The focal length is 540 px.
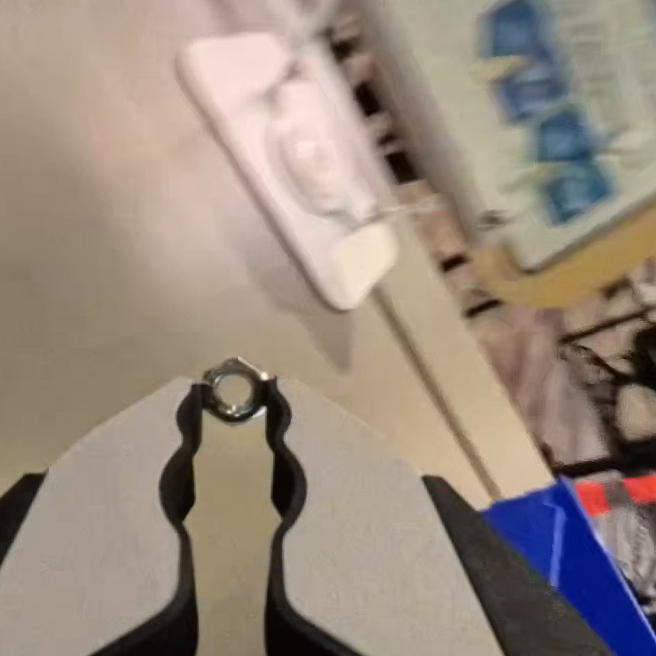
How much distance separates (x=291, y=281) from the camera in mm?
406

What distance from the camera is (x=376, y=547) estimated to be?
3.08 inches

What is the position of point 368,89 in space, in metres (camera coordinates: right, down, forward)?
(0.112, -0.786, 2.075)

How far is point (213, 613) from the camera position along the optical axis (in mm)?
231

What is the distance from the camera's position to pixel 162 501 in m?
0.082

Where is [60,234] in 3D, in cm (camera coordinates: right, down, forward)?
(-13.1, -4.4, 25.5)

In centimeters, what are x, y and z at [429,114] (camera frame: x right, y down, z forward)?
(5.1, -11.2, 33.5)

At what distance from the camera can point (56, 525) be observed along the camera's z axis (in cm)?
7.3

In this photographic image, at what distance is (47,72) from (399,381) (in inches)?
13.28

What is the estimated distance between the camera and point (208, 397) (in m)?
0.131

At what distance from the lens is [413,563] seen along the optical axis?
0.249 feet

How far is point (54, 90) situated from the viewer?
293mm

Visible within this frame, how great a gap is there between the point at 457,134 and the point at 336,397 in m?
0.175

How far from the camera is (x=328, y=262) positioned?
451 millimetres
